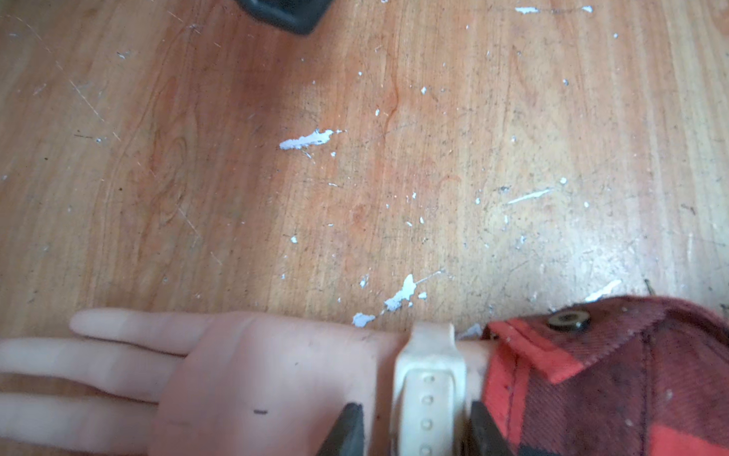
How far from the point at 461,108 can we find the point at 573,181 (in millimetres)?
66

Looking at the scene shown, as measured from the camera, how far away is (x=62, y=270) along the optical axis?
189 millimetres

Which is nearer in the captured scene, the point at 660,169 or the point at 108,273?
the point at 660,169

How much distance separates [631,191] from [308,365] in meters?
0.160

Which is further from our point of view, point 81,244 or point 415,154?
point 81,244

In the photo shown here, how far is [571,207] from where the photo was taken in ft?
0.485

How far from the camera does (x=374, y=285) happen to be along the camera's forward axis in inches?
6.16

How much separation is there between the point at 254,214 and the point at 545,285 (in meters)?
0.143

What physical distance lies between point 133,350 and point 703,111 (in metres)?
0.289

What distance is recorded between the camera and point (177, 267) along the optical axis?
6.99 inches

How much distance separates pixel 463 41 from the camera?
18.1 centimetres

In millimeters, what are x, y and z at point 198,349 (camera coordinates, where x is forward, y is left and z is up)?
(141, 63, -44)

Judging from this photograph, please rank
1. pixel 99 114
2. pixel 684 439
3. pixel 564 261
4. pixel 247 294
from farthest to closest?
1. pixel 99 114
2. pixel 247 294
3. pixel 564 261
4. pixel 684 439

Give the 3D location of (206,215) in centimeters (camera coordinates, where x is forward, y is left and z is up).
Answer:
(18.2, 7.7, 0.6)

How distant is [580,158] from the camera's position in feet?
0.501

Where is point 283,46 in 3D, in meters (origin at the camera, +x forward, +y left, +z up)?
(0.202, 0.045, 0.097)

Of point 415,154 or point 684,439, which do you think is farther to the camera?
point 415,154

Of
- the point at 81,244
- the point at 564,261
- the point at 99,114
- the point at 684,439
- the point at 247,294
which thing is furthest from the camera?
the point at 99,114

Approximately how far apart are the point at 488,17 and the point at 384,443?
0.201 m

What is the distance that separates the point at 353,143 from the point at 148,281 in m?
0.117

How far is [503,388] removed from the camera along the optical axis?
3.95 inches

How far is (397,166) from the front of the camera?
17.0 cm

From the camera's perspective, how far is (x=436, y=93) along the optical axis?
176mm
